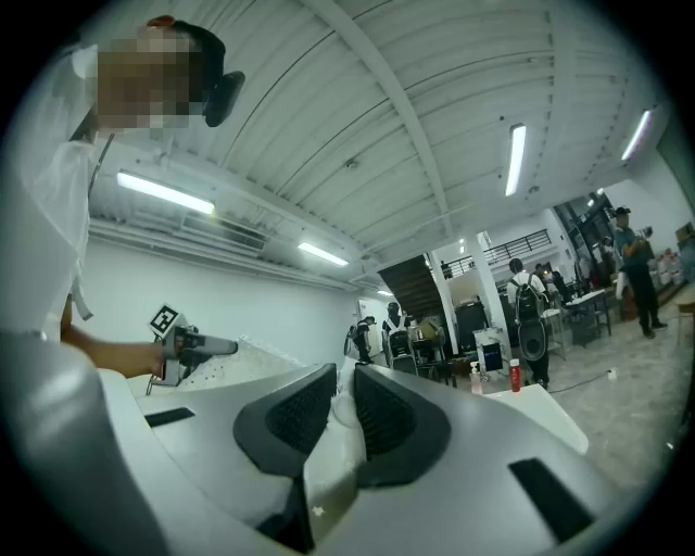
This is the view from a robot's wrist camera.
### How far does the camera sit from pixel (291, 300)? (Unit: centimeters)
352.2 cm

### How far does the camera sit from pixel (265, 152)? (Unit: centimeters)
128.1 cm

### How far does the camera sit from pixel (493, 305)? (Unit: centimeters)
234.3 cm

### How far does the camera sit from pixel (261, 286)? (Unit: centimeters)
304.4 cm

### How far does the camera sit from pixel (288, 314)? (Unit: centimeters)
336.9 cm

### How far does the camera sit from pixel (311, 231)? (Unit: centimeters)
265.5 cm

